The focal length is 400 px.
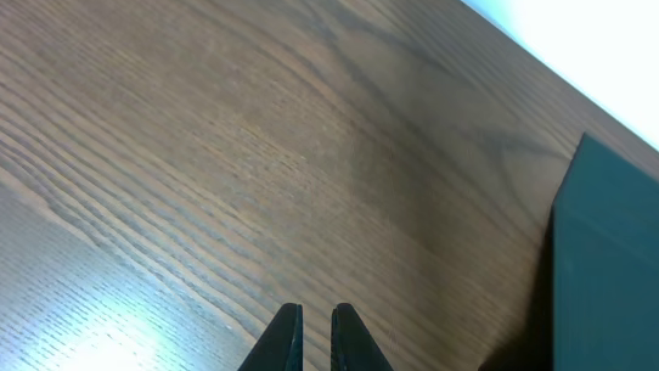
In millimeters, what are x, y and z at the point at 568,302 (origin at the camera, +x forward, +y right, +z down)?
(356, 211, 103)

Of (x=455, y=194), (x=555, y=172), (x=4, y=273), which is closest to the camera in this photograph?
(x=4, y=273)

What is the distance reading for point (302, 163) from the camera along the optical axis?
32.2 cm

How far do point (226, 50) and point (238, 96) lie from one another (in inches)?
1.58

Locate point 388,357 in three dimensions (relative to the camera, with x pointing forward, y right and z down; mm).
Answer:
(319, 47, 138)

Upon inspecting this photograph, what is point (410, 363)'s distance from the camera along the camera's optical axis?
0.32 m

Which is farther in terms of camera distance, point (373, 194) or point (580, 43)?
point (580, 43)

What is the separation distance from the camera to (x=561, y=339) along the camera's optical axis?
1.148ft

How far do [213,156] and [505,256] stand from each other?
0.26 metres

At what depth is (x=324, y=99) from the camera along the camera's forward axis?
33.1 cm

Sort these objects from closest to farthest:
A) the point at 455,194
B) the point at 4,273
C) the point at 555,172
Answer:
the point at 4,273
the point at 455,194
the point at 555,172

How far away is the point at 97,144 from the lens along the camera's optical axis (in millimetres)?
291

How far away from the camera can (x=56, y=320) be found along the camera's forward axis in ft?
0.90

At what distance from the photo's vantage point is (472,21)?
1.211 feet

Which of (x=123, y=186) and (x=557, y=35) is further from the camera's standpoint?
(x=557, y=35)

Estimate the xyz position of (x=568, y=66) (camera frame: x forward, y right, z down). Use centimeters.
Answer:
(38.1, 22.7, -11.3)

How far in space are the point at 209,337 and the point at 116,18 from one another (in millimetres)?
259

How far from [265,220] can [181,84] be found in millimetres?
127

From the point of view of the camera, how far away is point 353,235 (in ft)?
1.06

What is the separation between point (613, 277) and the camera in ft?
1.21

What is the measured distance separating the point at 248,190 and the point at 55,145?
14.7 cm

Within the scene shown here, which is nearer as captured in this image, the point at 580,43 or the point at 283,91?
the point at 283,91

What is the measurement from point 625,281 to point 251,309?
0.34m
